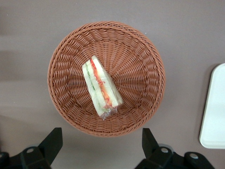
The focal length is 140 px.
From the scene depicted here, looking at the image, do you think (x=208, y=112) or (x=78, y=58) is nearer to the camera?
(x=78, y=58)

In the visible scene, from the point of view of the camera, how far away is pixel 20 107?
41.5 cm

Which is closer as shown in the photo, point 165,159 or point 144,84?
point 165,159

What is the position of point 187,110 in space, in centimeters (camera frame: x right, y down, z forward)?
(22.4, 7.2, 40.9)

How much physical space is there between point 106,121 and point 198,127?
0.284 metres

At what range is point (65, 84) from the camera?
0.377 metres

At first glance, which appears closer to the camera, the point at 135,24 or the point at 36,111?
the point at 135,24

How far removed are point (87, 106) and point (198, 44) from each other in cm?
35.1

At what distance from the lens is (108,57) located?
0.360 metres

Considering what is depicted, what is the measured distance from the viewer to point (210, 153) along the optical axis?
44.1 centimetres

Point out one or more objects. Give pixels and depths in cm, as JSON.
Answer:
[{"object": "basket", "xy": [147, 67], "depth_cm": 35.7}, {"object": "sandwich", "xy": [101, 88], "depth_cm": 29.3}]

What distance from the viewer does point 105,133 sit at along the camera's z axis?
1.211 feet

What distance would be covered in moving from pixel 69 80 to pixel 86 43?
113 mm

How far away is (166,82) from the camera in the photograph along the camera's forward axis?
39.0cm

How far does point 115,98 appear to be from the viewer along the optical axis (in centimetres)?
27.7

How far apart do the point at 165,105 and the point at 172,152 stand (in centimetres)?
32.5

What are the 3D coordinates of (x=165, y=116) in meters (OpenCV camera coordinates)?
(0.159, 0.090, 0.414)

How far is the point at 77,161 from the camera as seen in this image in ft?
1.496
